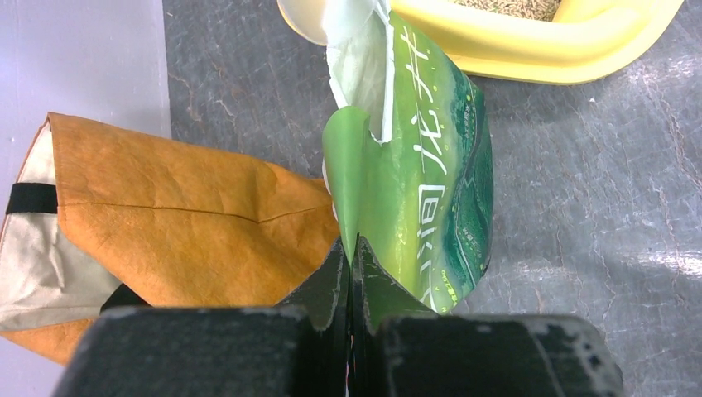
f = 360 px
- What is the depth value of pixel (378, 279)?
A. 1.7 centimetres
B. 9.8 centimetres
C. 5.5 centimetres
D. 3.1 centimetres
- B
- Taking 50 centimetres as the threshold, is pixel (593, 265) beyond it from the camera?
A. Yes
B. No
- B
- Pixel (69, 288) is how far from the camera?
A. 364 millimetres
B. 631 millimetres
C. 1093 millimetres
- A
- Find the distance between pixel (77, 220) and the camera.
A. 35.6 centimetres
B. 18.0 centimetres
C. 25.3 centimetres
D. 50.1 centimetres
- C
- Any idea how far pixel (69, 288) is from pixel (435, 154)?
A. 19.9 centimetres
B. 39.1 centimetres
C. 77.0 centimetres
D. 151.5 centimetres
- B
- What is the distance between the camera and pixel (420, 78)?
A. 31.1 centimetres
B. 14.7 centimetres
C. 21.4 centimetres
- C
